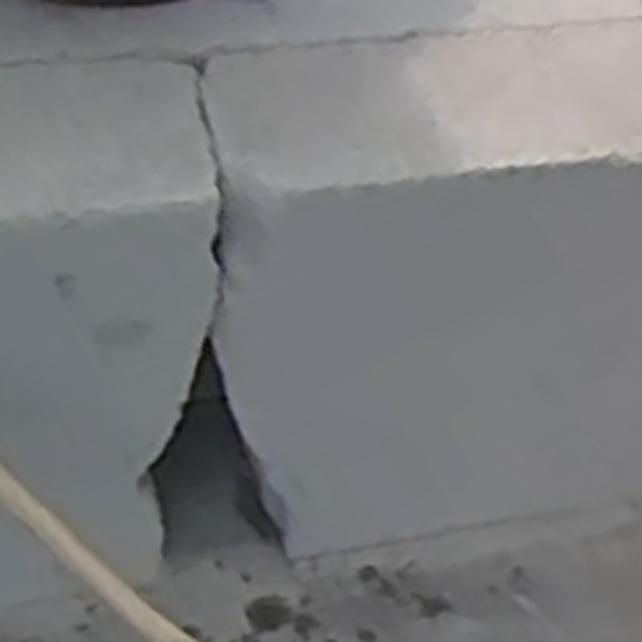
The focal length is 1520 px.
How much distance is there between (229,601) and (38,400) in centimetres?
13.1

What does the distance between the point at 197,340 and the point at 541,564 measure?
201mm

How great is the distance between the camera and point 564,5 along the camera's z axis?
2.131 feet

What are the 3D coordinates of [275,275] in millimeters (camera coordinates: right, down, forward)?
(-16, -17, 556)

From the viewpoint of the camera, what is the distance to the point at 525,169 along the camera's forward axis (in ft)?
1.82

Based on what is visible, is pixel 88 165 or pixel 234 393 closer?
pixel 88 165

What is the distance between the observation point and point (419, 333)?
0.60 m

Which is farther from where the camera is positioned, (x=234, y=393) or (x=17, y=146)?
(x=234, y=393)

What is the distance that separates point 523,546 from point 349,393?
0.12 metres

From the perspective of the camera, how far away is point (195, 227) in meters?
0.53

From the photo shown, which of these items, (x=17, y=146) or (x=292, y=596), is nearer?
(x=17, y=146)

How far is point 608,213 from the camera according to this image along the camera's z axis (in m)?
0.58

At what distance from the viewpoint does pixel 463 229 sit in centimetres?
56.4

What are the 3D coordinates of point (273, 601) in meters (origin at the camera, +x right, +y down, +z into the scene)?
(-0.019, 0.115, 0.648)

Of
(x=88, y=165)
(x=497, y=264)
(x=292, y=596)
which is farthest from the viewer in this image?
(x=292, y=596)

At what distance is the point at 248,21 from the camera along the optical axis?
61.9cm

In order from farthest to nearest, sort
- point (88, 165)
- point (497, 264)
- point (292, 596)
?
point (292, 596) > point (497, 264) > point (88, 165)

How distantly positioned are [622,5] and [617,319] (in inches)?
5.52

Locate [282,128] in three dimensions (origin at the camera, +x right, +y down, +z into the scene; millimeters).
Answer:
(-14, -71, 561)

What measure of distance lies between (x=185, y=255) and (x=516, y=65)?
0.527ft

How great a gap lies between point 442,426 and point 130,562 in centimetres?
13.8

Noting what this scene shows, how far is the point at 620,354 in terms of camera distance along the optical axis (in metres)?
0.64

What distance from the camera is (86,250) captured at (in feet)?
1.73
